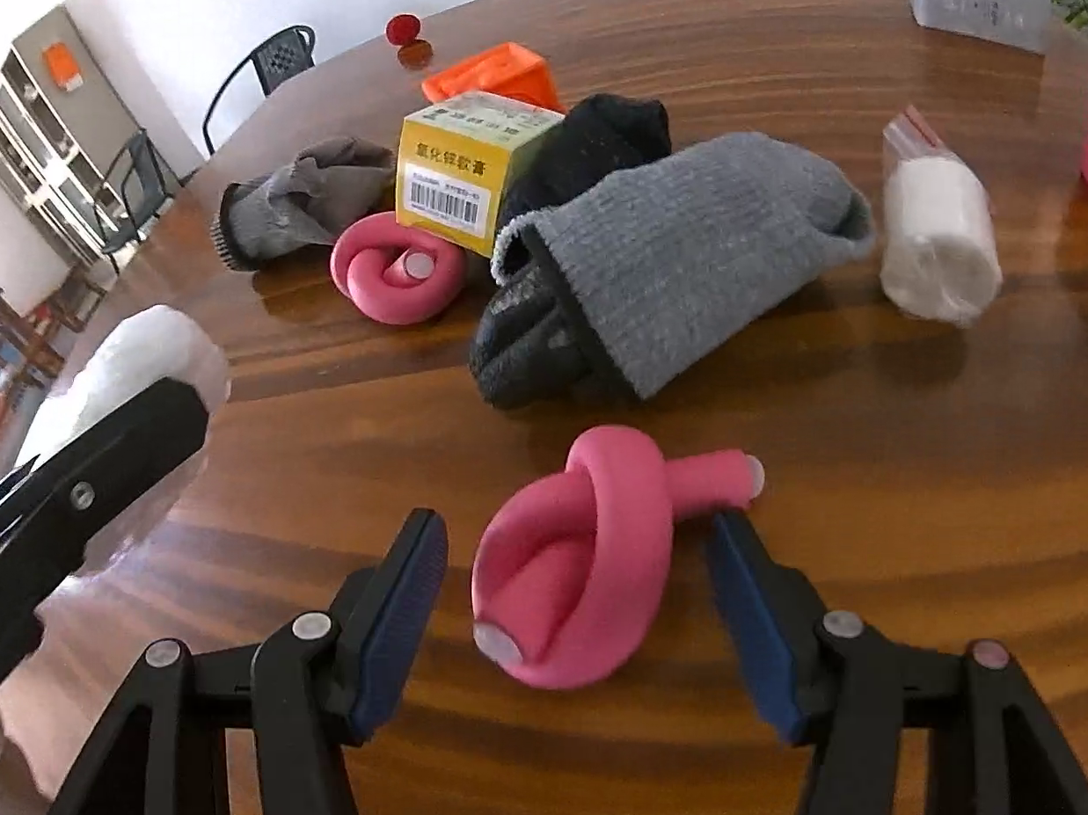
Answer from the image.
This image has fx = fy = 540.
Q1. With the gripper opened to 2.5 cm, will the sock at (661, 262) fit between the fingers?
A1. Nope

